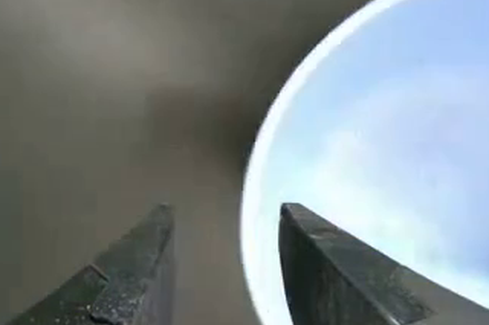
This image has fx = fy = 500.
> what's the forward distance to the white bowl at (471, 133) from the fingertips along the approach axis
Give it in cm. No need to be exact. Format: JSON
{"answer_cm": 9}
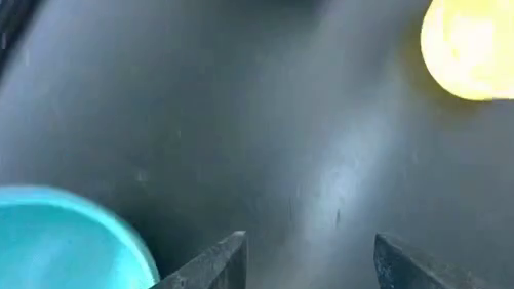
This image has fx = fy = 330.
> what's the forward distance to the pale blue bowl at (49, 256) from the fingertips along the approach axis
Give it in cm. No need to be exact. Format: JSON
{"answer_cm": 11}
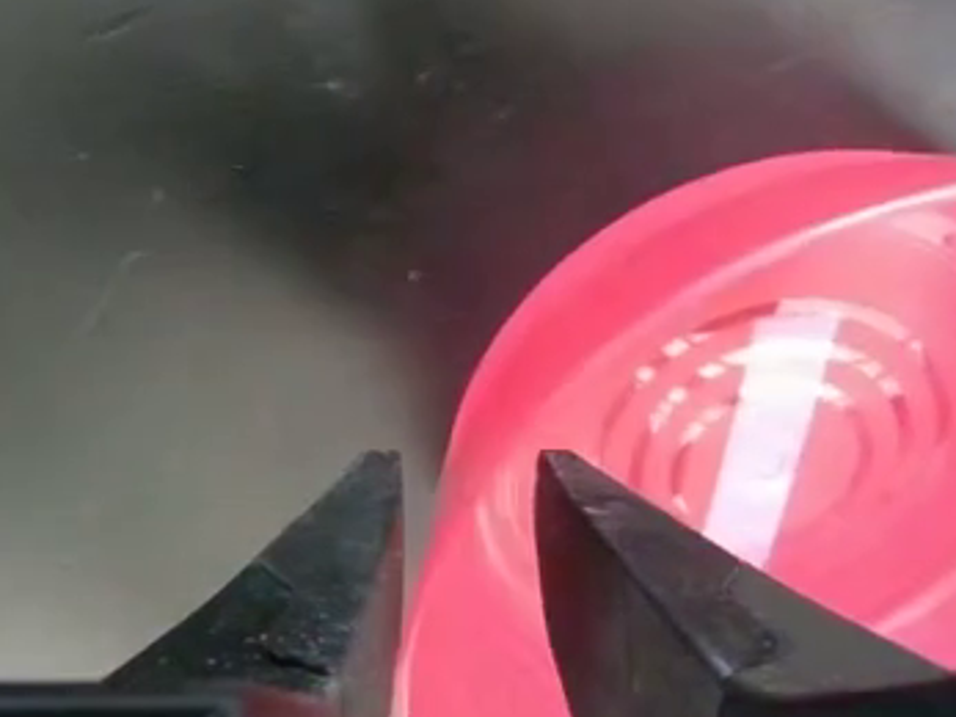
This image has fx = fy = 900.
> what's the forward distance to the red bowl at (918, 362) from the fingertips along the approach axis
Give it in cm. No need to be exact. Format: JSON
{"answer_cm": 2}
